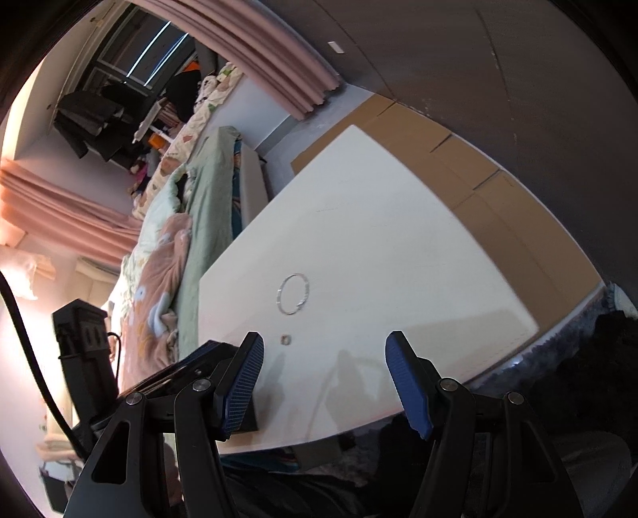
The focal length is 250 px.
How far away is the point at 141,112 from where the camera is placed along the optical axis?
1576mm

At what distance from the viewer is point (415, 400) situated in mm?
75

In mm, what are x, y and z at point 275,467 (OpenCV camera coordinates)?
(-91, 374, 359)

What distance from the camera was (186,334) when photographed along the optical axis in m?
0.461

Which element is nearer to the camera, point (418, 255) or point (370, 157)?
point (418, 255)

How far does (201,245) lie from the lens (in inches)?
23.81

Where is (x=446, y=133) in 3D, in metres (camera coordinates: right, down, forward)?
(0.455, -0.517, 0.710)

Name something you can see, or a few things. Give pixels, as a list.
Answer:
- bangle (294, 294)
- box (191, 375)

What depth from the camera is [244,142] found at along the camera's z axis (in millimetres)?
1535

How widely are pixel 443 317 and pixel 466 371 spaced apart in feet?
0.146

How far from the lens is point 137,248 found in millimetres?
940

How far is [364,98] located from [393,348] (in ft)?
4.885

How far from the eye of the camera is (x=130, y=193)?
176.6cm

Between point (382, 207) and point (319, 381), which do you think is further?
point (382, 207)

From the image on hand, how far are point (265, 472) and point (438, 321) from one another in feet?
1.664

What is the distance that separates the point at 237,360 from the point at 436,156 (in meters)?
0.875

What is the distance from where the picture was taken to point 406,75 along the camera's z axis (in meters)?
0.624

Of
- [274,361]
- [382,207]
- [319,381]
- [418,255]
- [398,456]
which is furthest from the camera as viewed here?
[398,456]
